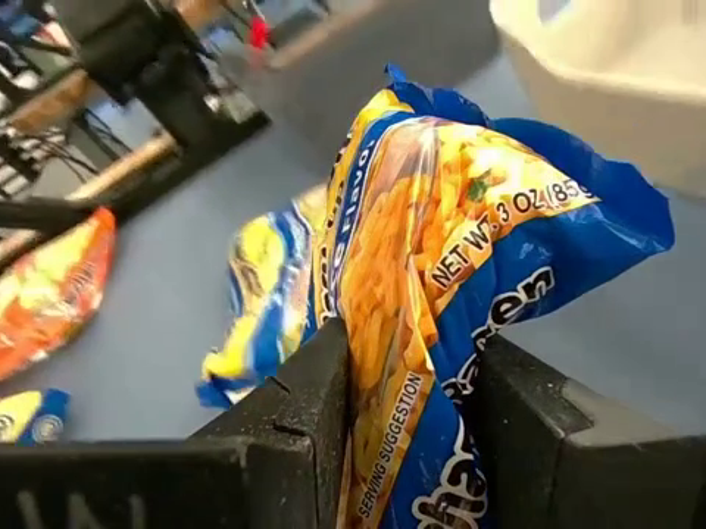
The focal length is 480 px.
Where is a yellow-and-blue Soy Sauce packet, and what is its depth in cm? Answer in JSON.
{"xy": [486, 219], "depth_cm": 8.2}
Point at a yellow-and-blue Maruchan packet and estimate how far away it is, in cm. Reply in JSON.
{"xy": [22, 419], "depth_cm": 26.2}
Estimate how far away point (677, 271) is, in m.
0.186
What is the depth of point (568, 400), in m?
0.068
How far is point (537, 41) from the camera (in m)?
0.251
